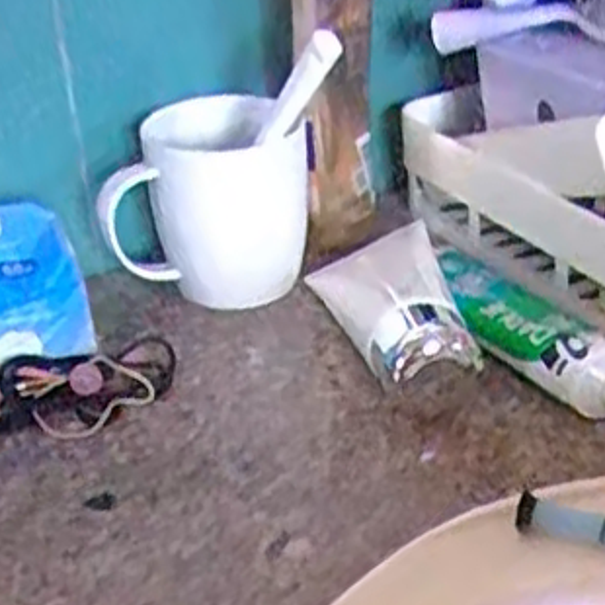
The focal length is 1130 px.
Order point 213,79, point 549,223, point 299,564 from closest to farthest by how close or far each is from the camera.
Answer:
point 299,564
point 549,223
point 213,79

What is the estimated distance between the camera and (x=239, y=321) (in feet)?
2.036

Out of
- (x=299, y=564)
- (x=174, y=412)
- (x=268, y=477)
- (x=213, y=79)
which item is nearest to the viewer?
(x=299, y=564)

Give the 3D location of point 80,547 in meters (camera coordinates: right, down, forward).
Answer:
(-0.093, 0.102, 0.471)

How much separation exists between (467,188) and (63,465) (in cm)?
28.8

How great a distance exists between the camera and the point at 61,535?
47.6cm

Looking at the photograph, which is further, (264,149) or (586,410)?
(264,149)

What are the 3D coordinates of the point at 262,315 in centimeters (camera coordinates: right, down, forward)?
(-2.2, 0.7, 62.8)

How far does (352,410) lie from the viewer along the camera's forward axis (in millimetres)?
535

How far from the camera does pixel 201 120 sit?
2.091ft

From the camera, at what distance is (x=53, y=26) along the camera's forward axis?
0.675 meters

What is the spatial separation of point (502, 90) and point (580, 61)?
48 millimetres

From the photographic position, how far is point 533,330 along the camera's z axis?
0.546 meters

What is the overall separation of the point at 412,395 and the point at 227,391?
97mm

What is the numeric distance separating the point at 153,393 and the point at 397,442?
12.6cm

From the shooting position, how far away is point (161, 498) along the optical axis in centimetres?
49.3

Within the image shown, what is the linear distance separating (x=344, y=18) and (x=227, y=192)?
0.113 m

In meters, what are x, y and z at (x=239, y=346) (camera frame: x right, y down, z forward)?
(-0.033, 0.023, 0.600)

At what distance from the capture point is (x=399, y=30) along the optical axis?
65.9cm

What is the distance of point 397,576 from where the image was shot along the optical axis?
0.422m

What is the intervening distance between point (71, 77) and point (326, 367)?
0.267m

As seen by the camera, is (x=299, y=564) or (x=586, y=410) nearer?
(x=299, y=564)

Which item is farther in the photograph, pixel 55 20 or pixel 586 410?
pixel 55 20
